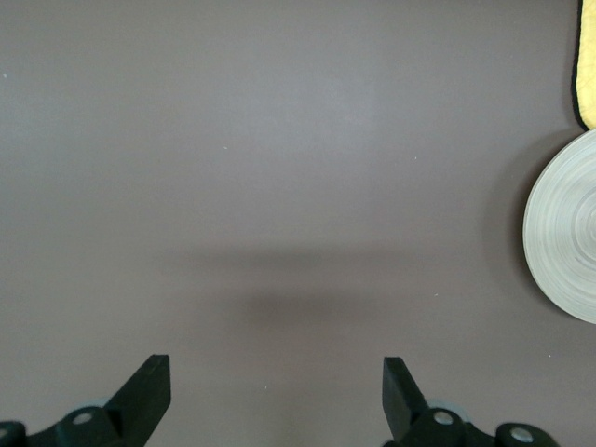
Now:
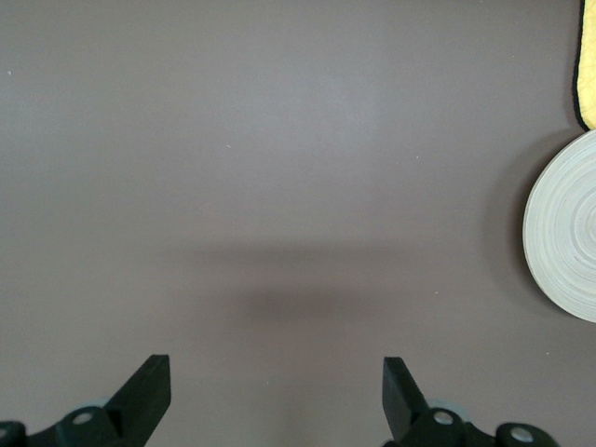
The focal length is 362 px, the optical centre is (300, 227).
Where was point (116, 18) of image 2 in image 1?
[112, 19]
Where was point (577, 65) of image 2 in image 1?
[576, 65]
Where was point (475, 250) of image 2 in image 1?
[475, 252]
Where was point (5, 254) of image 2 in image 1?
[0, 258]
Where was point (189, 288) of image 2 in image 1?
[186, 291]
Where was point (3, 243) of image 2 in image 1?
out of view
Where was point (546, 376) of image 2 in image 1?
[548, 379]
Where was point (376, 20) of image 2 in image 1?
[373, 20]
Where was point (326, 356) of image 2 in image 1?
[325, 359]
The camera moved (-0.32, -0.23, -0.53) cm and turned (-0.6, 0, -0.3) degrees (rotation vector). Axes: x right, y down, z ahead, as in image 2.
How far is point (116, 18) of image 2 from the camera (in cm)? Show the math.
In image 1: (112, 19)
Lens distortion: small
Without the rotation = (112, 19) rotated by (0.6, 0, 0.3) degrees = (112, 13)
Disparity in y = 13 - 18 = -5 px, too small to triangulate
Depth by eye ~ 51.3 cm
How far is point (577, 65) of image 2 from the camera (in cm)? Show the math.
In image 1: (576, 65)
Lens distortion: small
Without the rotation = (576, 65) rotated by (0.6, 0, 0.3) degrees = (578, 62)
Disparity in y = 62 - 65 = -3 px, too small to triangulate
Depth by eye ~ 50.3 cm
